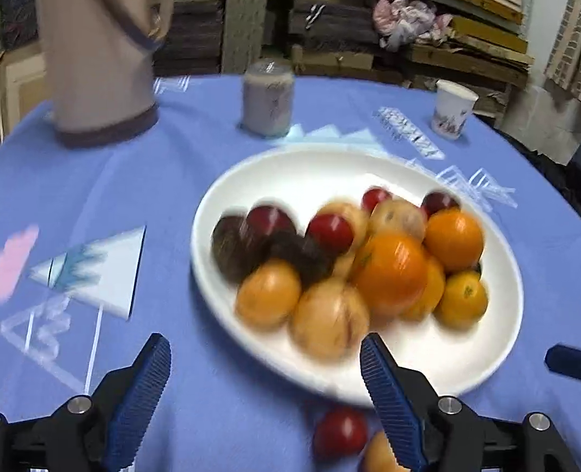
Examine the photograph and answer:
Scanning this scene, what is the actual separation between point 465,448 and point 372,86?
0.710 metres

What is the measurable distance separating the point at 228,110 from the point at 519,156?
20.41 inches

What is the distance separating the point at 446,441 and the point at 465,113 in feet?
1.778

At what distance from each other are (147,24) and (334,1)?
114.7 cm

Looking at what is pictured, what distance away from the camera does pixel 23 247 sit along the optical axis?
23.4 cm

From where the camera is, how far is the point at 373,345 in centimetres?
10.8

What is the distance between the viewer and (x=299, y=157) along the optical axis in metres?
0.320

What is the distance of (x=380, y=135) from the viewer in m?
0.466

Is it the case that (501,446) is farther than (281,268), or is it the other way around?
(281,268)

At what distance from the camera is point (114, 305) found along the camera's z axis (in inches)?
8.23

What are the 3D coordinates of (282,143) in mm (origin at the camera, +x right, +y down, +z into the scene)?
(-9, -116, 410)

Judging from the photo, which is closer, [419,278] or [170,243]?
[419,278]

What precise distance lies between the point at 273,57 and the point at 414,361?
56.73 inches

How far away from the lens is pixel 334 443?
14.3 centimetres

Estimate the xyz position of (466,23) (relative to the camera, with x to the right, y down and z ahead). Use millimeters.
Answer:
(812, -964, 1132)

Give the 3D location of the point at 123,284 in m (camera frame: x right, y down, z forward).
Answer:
(-0.122, 0.035, 0.223)

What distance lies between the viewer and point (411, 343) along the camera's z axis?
206 millimetres

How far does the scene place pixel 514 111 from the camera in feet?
4.740

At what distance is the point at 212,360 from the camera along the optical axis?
19.0cm

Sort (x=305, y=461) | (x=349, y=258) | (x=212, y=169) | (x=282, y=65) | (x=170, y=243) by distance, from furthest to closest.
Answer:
(x=282, y=65), (x=212, y=169), (x=170, y=243), (x=349, y=258), (x=305, y=461)

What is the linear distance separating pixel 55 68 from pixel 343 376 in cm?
45.2

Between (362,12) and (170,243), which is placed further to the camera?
(362,12)

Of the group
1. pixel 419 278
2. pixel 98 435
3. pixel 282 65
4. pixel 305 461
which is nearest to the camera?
pixel 98 435
